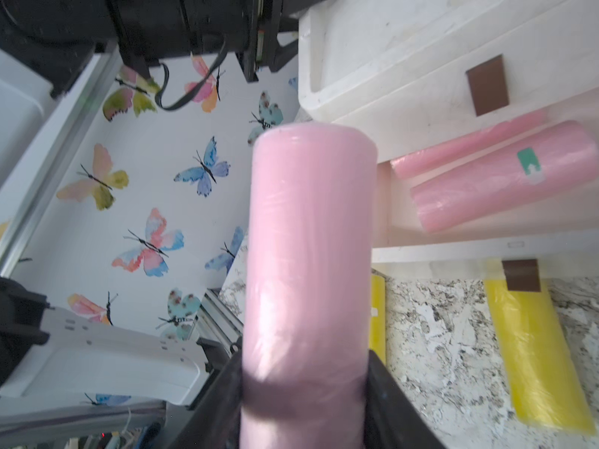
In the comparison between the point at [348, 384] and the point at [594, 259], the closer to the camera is the point at [348, 384].
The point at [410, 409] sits 67 millimetres from the camera.
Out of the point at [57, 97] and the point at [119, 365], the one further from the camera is the point at [119, 365].
